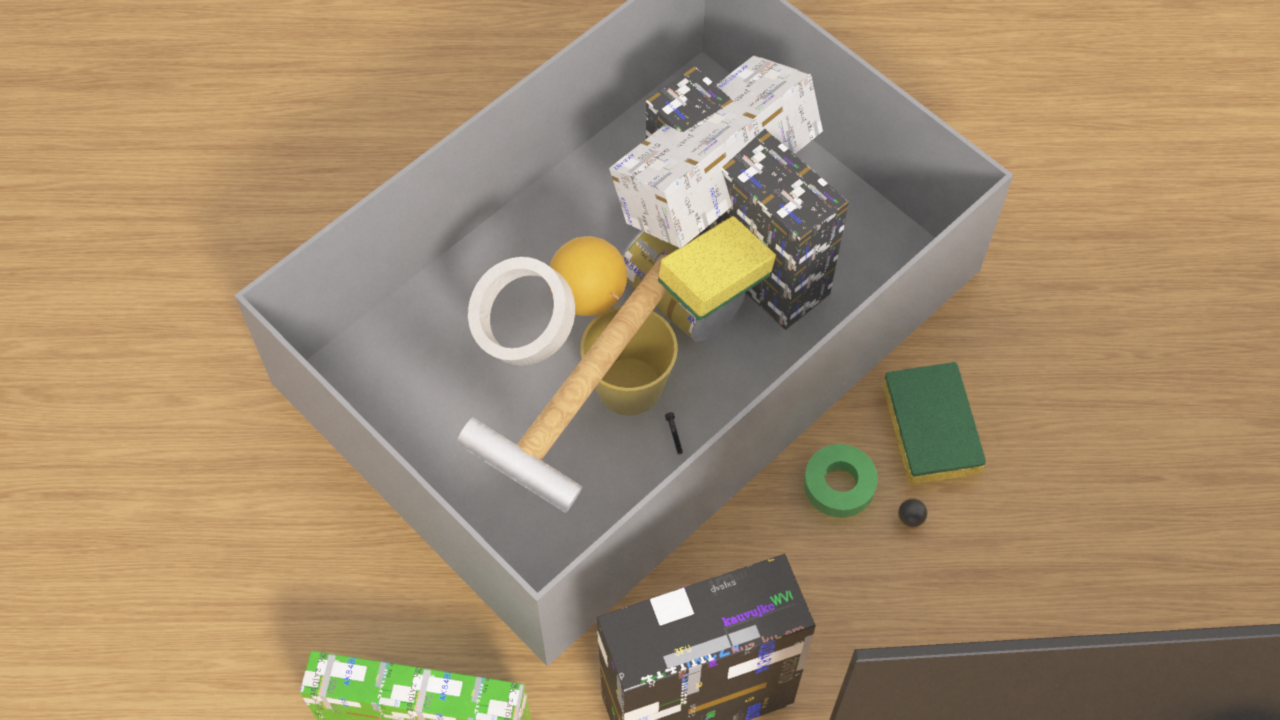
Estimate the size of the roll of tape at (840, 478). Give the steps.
Physical span ≈ 7.2 cm
Endpoints: (832, 515), (849, 445)
Span in pixels = sqrt((849 - 832)^2 + (515 - 445)^2) = 72 px
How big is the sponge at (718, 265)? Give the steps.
Physical span ≈ 10.1 cm
Endpoints: (672, 295), (759, 239)
Span in pixels = sqrt((759 - 672)^2 + (295 - 239)^2) = 103 px
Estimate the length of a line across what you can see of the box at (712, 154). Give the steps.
Physical span ≈ 22.4 cm
Endpoints: (626, 222), (811, 77)
Span in pixels = sqrt((811 - 626)^2 + (222 - 77)^2) = 235 px
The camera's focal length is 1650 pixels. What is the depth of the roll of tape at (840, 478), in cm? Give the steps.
Depth = focal length * physical span / span in pixels = 1650 * 7.2 / 72 = 165.0 cm
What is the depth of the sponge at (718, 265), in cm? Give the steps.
Depth = focal length * physical span / span in pixels = 1650 * 10.1 / 103 = 161.8 cm
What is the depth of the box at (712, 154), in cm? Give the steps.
Depth = focal length * physical span / span in pixels = 1650 * 22.4 / 235 = 157.3 cm
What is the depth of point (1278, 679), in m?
1.09
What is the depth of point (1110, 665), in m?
1.03
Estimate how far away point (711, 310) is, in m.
1.53
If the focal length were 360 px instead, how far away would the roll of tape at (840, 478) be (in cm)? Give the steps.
Depth = focal length * physical span / span in pixels = 360 * 7.2 / 72 = 36.0 cm
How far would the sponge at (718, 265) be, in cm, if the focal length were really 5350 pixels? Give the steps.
Depth = focal length * physical span / span in pixels = 5350 * 10.1 / 103 = 524.6 cm
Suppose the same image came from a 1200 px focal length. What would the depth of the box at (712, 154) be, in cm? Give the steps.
Depth = focal length * physical span / span in pixels = 1200 * 22.4 / 235 = 114.4 cm
